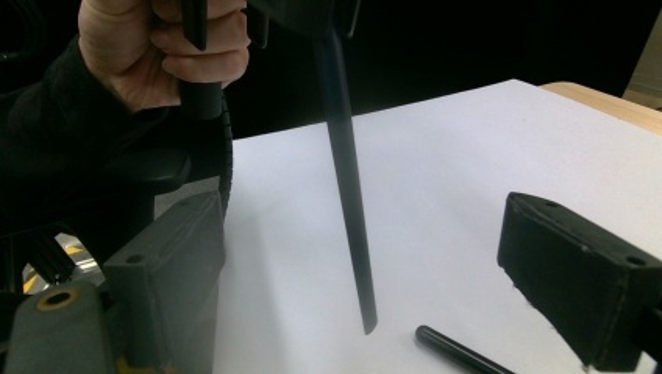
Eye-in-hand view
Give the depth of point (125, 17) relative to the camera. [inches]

7 inches

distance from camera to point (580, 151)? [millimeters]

380 millimeters

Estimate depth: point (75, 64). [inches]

8 inches

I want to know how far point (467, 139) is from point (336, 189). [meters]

0.19 meters

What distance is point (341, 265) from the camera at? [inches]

12 inches

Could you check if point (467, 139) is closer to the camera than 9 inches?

nope

